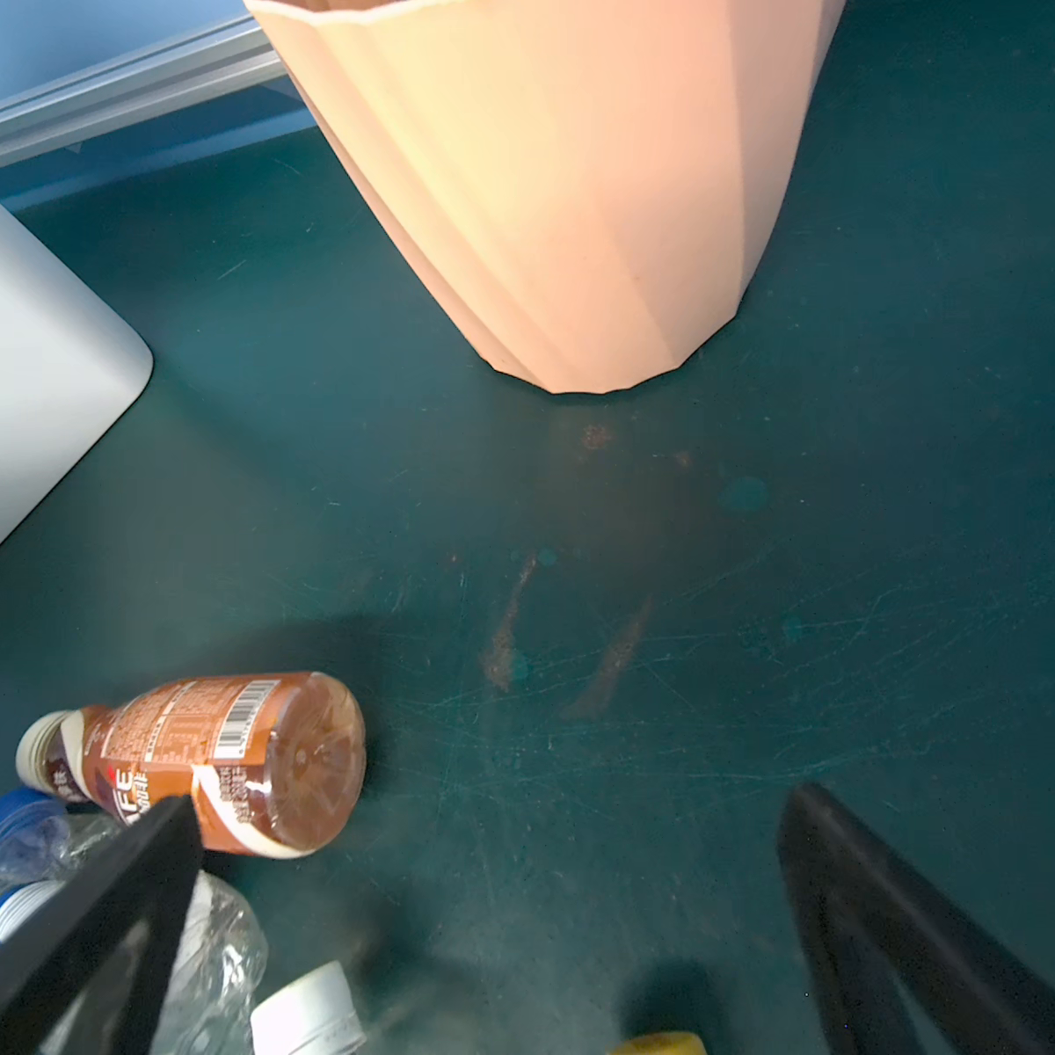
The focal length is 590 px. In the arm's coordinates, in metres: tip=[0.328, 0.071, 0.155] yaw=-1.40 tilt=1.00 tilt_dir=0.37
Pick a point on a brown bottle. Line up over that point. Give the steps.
Brown bottle: pixel (256, 745)
Spot straight below the gripper: (577, 837)
Error right in the image ~ -0.094 m
Error up in the image ~ 0.025 m
Image right, in the arm's axes = (cos(yaw), sin(yaw)) = (cos(-1.40), sin(-1.40)) = (0.170, -0.985)
Image up, in the arm's axes = (-sin(yaw), cos(yaw)) = (0.985, 0.170)
Move = error right * image right + error up * image up = -0.094 * (0.170, -0.985) + 0.025 * (0.985, 0.170) = (0.009, 0.097) m
Target = tip + move = (0.328, 0.071) + (0.009, 0.097) = (0.337, 0.168) m
Length of the move = sqrt(0.009**2 + 0.097**2) = 0.097 m
Lined up to begin with (within 0.02 m)? 0.097 >= 0.02, so no
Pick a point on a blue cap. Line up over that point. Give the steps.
Blue cap: pixel (21, 800)
Spot straight below the gripper: (577, 837)
Error right in the image ~ -0.239 m
Error up in the image ~ 0.015 m
Image right, in the arm's axes = (cos(yaw), sin(yaw)) = (cos(-1.40), sin(-1.40)) = (0.170, -0.985)
Image up, in the arm's axes = (-sin(yaw), cos(yaw)) = (0.985, 0.170)
Move = error right * image right + error up * image up = -0.239 * (0.170, -0.985) + 0.015 * (0.985, 0.170) = (-0.026, 0.238) m
Target = tip + move = (0.328, 0.071) + (-0.026, 0.238) = (0.302, 0.309) m
Length of the move = sqrt((-0.026)**2 + 0.238**2) = 0.239 m
Lined up to begin with (within 0.02 m)? 0.239 >= 0.02, so no
